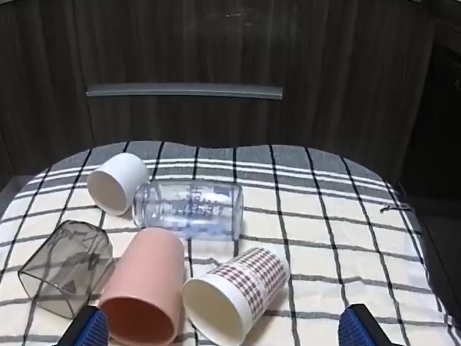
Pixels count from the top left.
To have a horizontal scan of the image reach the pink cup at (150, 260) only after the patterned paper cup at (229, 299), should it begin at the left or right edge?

Right.

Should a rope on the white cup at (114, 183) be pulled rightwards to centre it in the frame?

Yes.

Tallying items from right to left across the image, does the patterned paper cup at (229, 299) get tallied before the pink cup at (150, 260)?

Yes.

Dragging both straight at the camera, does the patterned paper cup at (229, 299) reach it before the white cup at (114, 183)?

Yes.

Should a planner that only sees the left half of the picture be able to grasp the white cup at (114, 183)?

Yes.

